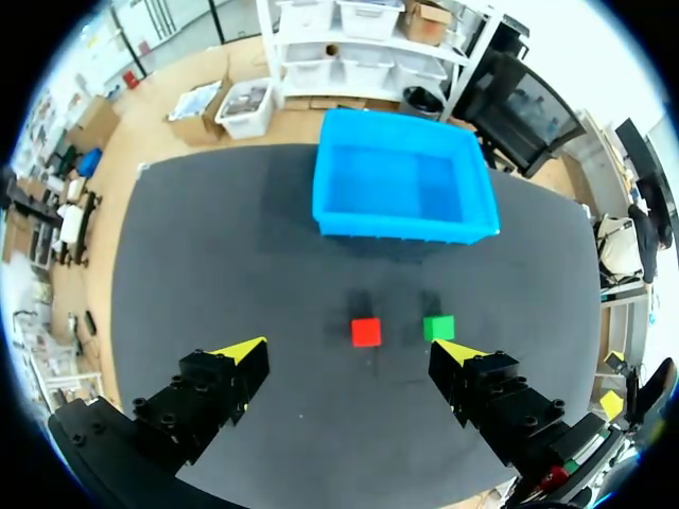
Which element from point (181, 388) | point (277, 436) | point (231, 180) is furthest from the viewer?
point (231, 180)

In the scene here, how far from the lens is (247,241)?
0.911 feet

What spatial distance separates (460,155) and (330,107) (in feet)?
4.083

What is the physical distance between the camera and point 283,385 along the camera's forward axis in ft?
0.801

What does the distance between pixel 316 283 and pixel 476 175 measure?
27.0 centimetres

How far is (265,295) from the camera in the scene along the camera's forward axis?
0.266 metres

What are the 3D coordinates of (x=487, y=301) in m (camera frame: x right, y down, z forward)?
(0.210, 0.064, 0.289)

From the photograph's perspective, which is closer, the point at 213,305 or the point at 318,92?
the point at 213,305

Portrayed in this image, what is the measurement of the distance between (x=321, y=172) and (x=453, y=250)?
0.690ft

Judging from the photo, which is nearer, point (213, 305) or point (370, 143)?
point (213, 305)

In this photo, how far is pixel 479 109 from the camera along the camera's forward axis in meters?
0.766

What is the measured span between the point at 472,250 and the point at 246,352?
12.72 inches

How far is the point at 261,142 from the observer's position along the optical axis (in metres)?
1.166

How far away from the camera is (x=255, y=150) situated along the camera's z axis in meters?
0.310

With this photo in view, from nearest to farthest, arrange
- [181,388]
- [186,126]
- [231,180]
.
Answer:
[181,388], [231,180], [186,126]

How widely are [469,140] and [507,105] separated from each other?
0.818 m

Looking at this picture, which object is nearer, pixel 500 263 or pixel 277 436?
pixel 277 436

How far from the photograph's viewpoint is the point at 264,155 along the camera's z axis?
0.309m

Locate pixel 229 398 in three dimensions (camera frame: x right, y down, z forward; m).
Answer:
(-0.044, 0.051, 0.062)

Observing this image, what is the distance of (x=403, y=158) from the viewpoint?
0.323 metres

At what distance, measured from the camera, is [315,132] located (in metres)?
1.200

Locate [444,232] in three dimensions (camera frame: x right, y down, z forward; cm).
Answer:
(11.6, -3.3, 25.5)

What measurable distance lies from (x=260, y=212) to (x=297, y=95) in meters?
1.346
